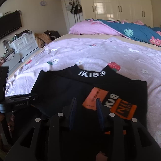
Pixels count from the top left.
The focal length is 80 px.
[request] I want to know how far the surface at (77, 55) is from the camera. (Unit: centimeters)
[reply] around 39.8 centimeters
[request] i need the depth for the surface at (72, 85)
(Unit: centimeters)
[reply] around 23.1 centimeters
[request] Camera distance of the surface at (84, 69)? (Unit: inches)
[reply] around 11.6 inches
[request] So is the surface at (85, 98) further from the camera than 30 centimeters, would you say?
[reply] no
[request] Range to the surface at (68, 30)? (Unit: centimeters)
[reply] around 284.6 centimeters
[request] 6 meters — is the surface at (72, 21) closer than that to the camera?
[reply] yes
